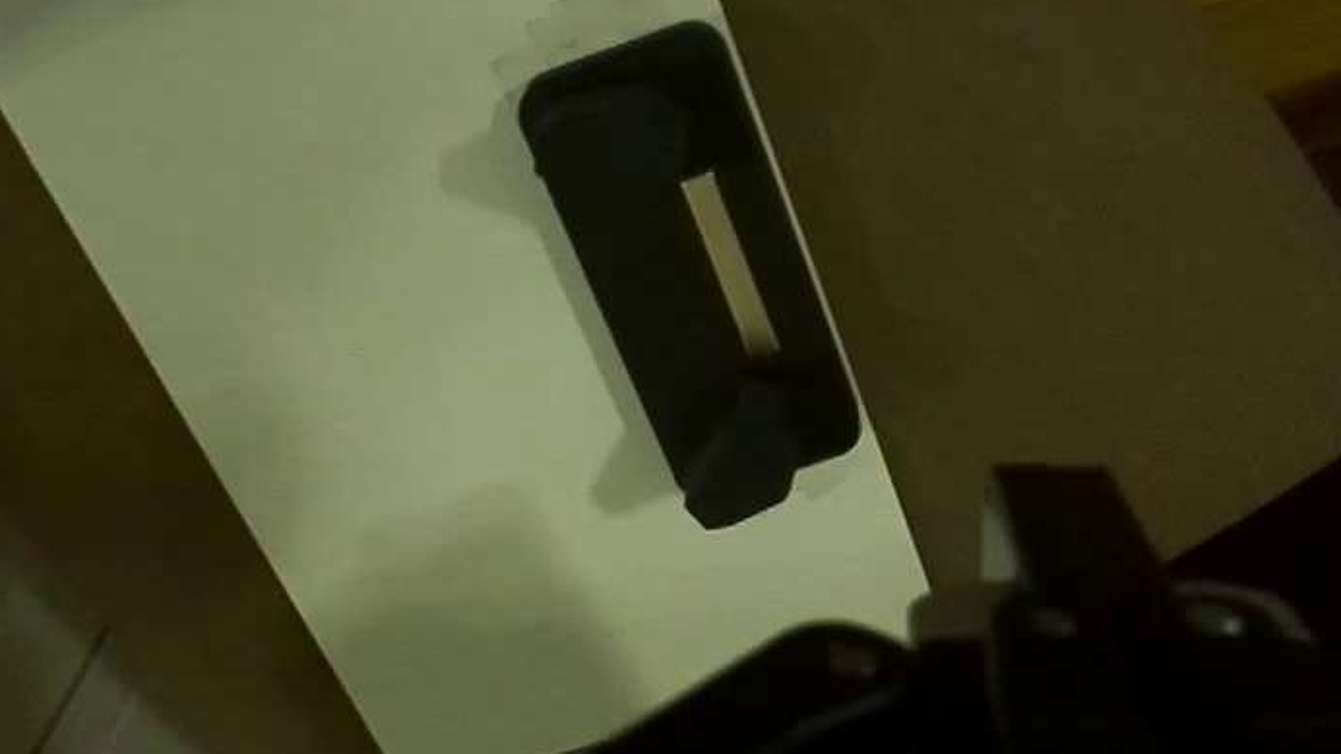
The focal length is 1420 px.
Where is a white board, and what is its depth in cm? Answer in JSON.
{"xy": [260, 51], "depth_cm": 38.4}
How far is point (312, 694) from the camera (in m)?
0.49
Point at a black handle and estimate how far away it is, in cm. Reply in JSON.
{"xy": [638, 125], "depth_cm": 37.9}
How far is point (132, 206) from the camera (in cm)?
40.2
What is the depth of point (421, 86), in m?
0.39
